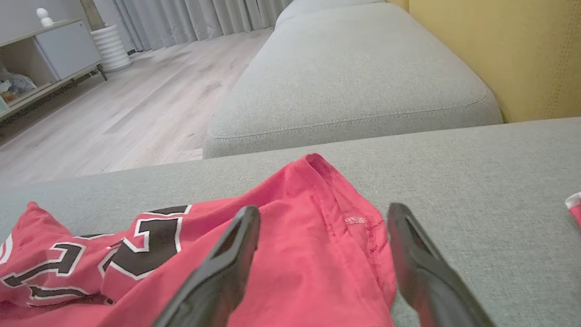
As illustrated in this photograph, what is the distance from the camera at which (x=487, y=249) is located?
0.681 ft

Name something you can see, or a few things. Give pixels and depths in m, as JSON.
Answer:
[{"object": "yellow backrest", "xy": [549, 16], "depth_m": 0.415}]

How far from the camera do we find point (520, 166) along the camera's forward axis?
0.281 m

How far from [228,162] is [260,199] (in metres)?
0.164

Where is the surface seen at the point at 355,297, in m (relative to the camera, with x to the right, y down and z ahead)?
(0.036, 0.074, 0.166)

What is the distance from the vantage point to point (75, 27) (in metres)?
2.552

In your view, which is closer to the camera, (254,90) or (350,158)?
(350,158)

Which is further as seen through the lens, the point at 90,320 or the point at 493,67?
the point at 493,67

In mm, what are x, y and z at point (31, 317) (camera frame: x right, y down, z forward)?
(-175, 104, 215)

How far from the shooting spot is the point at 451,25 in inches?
31.50

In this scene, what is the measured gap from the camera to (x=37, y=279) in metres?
0.217

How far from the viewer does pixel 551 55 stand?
42.5cm

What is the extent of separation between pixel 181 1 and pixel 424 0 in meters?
3.036

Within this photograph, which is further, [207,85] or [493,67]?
[207,85]

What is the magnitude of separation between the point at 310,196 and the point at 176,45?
3779 mm

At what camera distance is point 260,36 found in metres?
3.087

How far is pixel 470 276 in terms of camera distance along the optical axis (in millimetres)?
194

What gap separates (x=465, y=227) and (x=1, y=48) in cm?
304.2
